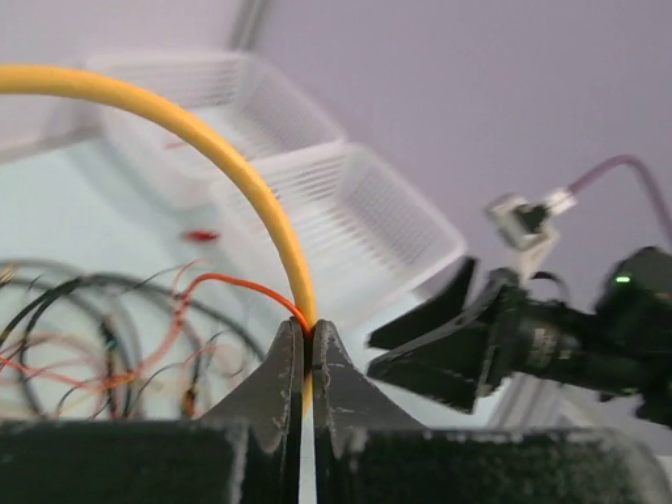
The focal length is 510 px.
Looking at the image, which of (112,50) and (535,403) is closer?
(112,50)

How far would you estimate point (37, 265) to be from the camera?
573mm

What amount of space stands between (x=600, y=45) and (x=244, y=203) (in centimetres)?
49.8

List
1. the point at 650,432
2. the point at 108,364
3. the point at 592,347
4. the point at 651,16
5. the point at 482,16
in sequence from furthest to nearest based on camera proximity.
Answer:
the point at 650,432, the point at 482,16, the point at 651,16, the point at 108,364, the point at 592,347

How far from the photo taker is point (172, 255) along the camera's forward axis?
0.670 metres

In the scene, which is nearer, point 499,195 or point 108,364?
point 108,364

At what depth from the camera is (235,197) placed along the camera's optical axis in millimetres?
698

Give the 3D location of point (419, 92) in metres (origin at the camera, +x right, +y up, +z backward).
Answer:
(0.126, 0.242, -0.791)

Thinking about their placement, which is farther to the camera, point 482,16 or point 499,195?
point 499,195

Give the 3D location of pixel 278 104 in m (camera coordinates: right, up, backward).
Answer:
(-0.103, 0.261, -0.911)

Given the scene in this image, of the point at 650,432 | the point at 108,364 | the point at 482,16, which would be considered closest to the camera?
the point at 108,364

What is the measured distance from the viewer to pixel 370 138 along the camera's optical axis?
86.7 cm

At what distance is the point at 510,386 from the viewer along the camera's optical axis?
2.615 feet

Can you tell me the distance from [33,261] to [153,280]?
137 millimetres

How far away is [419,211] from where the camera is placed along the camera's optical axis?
32.93 inches

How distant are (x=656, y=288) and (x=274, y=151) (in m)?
0.694

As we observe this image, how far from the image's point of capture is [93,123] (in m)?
0.766

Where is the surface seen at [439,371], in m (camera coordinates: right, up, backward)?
(0.074, -0.086, -0.367)

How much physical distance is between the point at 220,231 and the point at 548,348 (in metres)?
0.437

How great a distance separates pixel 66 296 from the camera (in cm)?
56.4

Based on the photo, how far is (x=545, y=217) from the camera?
0.380m

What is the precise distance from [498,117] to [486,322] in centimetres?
47.1

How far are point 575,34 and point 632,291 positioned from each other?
0.438 meters
